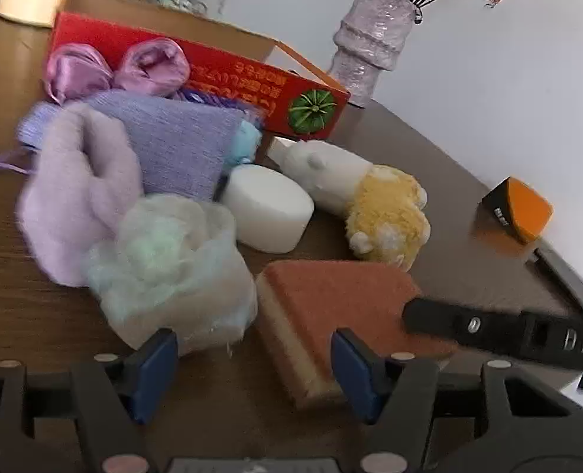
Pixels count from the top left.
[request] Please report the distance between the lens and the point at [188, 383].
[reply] It's about 7 inches away.
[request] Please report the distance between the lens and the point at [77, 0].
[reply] It's about 19 inches away.
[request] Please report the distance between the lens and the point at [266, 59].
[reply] It's about 24 inches away.
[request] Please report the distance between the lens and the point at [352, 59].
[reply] It's about 32 inches away.
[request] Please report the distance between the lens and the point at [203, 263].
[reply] It's about 6 inches away.
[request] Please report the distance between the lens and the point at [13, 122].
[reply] It's about 11 inches away.
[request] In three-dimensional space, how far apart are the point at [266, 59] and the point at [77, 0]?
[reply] Roughly 11 inches.
